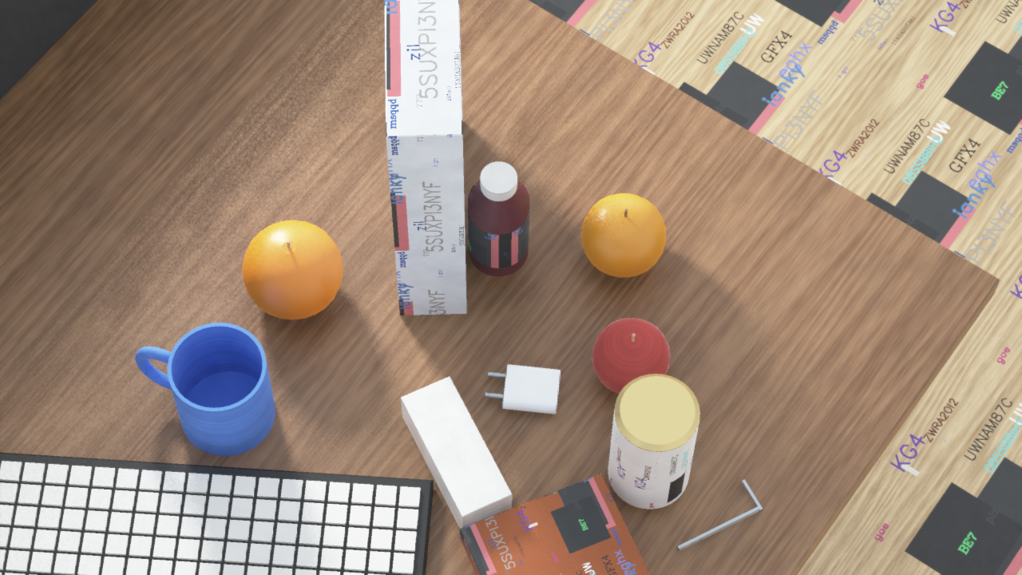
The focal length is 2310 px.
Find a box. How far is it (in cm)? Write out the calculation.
Pixel: (425, 154)
Endpoints: (387, 157), (462, 156)
Apparent size = sqrt((462 - 387)**2 + (157 - 156)**2) = 75 px
Physical size ~ 5.6 cm
Distance from the camera = focal length * physical size / apparent size = 2310 * 5.6 / 75 = 172.5 cm
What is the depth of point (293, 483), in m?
1.860
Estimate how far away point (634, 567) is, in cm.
182.1
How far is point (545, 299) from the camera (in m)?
1.960
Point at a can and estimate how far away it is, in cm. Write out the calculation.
Pixel: (652, 441)
Endpoints: (612, 434), (694, 449)
Apparent size = sqrt((694 - 612)**2 + (449 - 434)**2) = 83 px
Physical size ~ 6.5 cm
Distance from the camera = focal length * physical size / apparent size = 2310 * 6.5 / 83 = 180.9 cm
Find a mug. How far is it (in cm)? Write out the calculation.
Pixel: (215, 382)
Endpoints: (190, 331), (235, 454)
Apparent size = sqrt((235 - 190)**2 + (454 - 331)**2) = 131 px
Physical size ~ 10.9 cm
Distance from the camera = focal length * physical size / apparent size = 2310 * 10.9 / 131 = 192.2 cm
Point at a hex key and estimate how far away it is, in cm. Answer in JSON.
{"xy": [728, 522], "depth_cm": 186.0}
